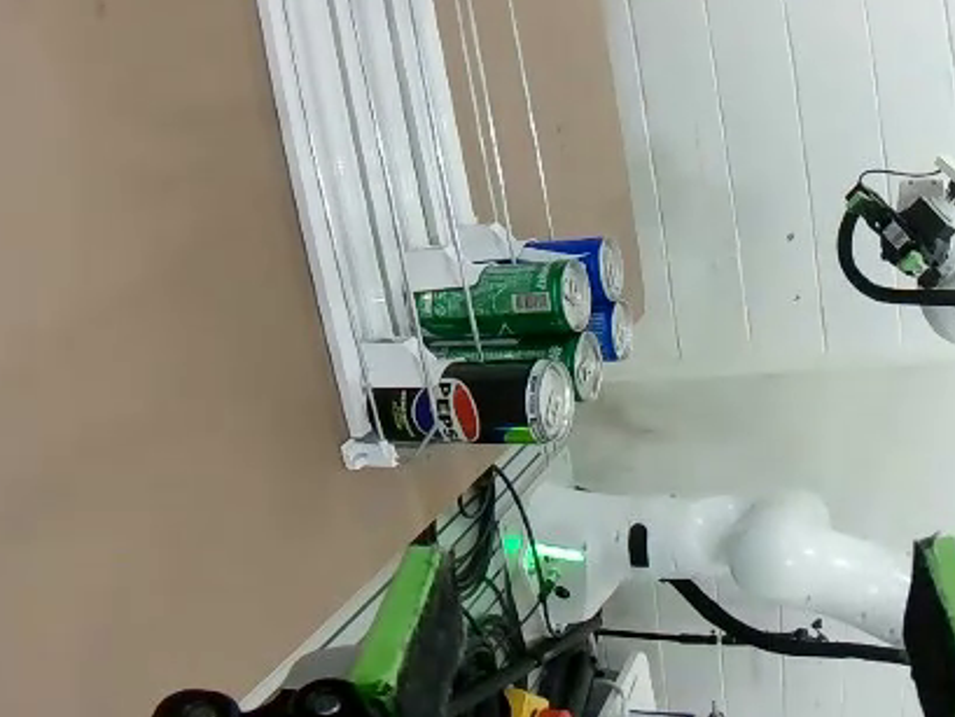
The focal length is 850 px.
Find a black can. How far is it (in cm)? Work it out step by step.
Location: (491, 402)
Endpoints: (372, 401), (573, 401)
Size in pixels = 573 - 372 = 201 px
Physical size ≈ 13.7 cm
Distance from the camera = focal length · physical size / size in pixels = 850 · 13.7 / 201 = 57.9 cm
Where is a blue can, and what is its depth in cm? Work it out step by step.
Location: (610, 323)
Endpoints: (610, 302), (610, 360)
Size in pixels = 360 - 302 = 58 px
Physical size ≈ 4.7 cm
Distance from the camera = focal length · physical size / size in pixels = 850 · 4.7 / 58 = 68.9 cm
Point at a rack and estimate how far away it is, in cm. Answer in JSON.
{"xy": [391, 227], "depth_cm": 62.1}
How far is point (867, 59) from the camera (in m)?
1.789
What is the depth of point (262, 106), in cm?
50.9
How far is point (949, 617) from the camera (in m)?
0.108
